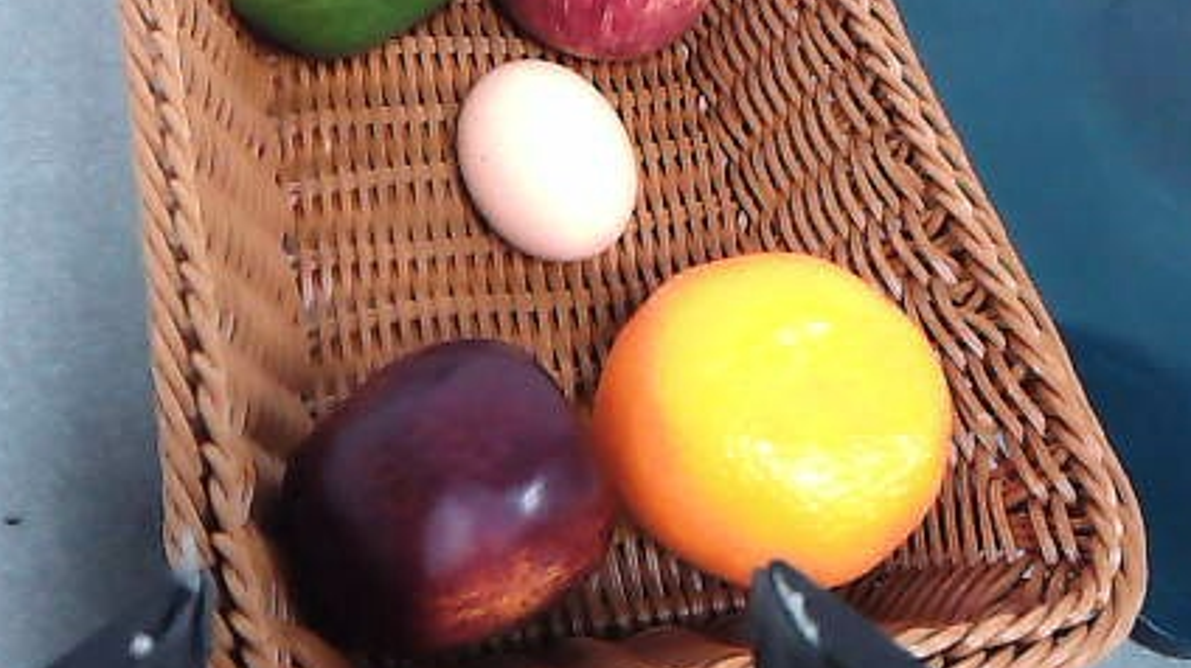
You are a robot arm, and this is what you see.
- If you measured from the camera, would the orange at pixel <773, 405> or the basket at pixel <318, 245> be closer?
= orange
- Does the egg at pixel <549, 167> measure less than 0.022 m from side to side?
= no
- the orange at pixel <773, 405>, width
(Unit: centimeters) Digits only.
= 7.4
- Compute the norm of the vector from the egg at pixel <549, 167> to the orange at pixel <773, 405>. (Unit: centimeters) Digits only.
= 9.0
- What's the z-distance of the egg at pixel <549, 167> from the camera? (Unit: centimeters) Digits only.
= 31.9
